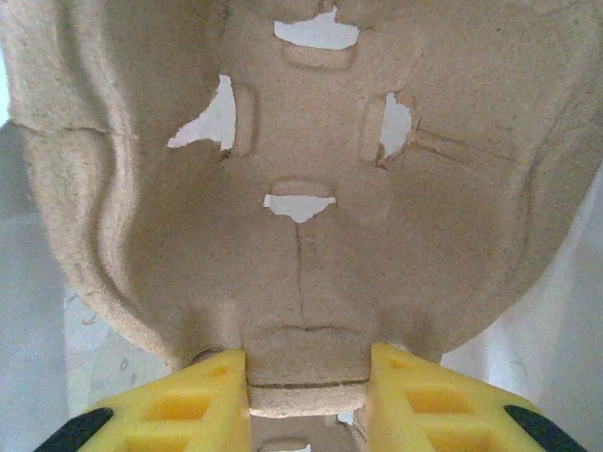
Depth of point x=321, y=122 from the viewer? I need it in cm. 10.7 cm.
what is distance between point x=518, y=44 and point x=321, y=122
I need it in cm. 5.1 cm.
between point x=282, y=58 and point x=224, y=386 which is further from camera Point x=282, y=58.
